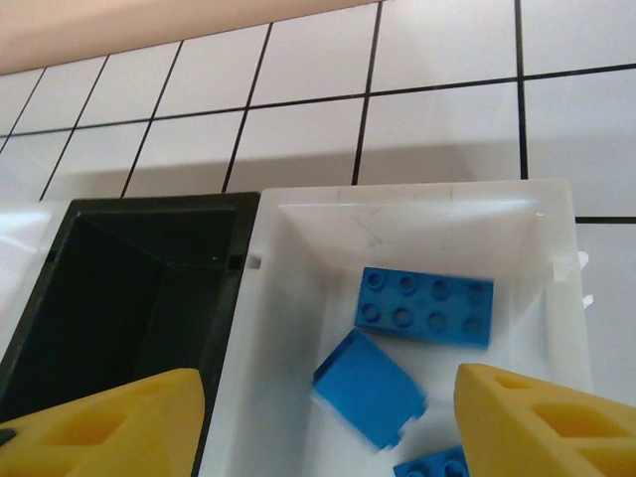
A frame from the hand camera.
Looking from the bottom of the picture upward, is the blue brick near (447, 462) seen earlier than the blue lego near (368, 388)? yes
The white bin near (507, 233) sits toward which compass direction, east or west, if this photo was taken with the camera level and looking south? west
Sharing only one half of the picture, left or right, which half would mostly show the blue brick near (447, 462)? right
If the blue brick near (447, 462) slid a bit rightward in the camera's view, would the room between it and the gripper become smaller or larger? larger
